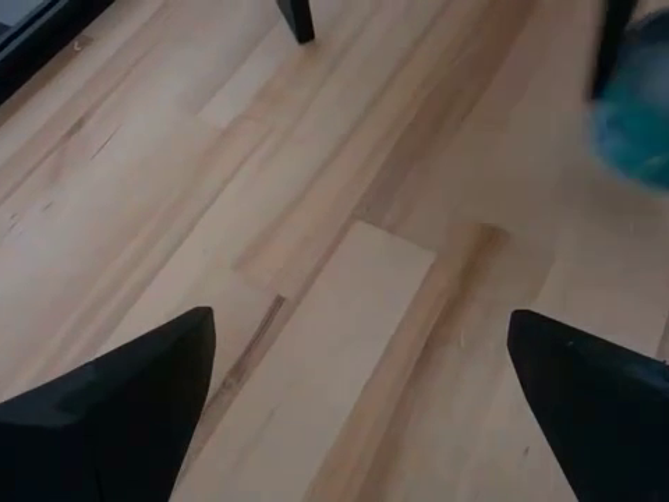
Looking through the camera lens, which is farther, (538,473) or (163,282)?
(163,282)

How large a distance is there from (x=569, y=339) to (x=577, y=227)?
0.444 feet

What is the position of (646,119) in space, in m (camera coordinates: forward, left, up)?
(0.156, -0.108, 0.046)

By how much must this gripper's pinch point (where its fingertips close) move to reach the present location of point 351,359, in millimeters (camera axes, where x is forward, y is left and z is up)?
(79, 2, -25)

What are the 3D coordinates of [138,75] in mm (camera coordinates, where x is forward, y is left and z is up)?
(287, 125, 112)

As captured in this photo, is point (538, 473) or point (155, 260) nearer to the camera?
point (538, 473)

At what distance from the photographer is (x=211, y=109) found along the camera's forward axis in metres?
0.27

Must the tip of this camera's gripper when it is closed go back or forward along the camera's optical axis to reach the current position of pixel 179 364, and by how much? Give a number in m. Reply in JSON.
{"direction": "back", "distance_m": 0.025}

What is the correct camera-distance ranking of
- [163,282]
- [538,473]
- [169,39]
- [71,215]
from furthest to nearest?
[169,39], [71,215], [163,282], [538,473]

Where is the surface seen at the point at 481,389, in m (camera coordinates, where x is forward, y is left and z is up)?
(0.177, -0.058, -0.055)

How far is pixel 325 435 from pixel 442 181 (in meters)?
0.13

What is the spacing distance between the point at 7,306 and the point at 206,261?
0.10 m

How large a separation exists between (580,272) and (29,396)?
0.20 metres

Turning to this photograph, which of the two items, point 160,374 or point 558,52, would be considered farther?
point 558,52

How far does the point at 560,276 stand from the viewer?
0.637ft

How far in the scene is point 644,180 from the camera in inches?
6.54

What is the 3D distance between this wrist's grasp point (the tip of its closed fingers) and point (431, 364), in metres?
0.08

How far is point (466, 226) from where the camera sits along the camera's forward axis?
0.21 metres

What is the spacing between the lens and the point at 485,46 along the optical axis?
0.26m

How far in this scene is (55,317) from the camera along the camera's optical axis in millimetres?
214

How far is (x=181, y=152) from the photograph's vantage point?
0.829 feet

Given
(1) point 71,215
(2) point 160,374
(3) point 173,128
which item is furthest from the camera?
(3) point 173,128

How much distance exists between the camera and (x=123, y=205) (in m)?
0.24

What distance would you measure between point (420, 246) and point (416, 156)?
5.2 cm

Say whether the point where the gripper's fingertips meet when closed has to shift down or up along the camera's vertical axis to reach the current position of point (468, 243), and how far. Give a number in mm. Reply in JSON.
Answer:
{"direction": "up", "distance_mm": 24}

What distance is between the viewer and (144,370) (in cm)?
7.2

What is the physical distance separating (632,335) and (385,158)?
13.5 cm
